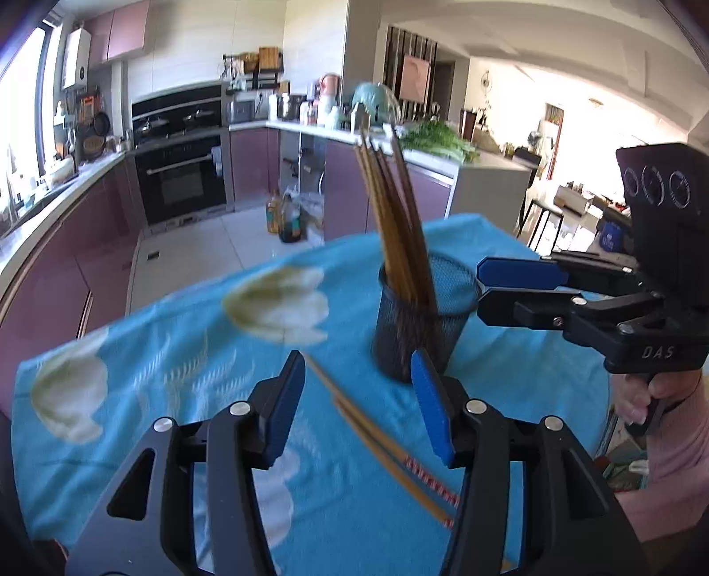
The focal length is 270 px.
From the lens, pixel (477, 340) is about 11.5 in away.
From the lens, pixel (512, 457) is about 2.4 in away.
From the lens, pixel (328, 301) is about 12.8 in away.
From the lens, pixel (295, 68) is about 74.3 in away.
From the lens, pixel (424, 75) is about 120.5 in away.
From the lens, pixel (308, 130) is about 53.7 in away.
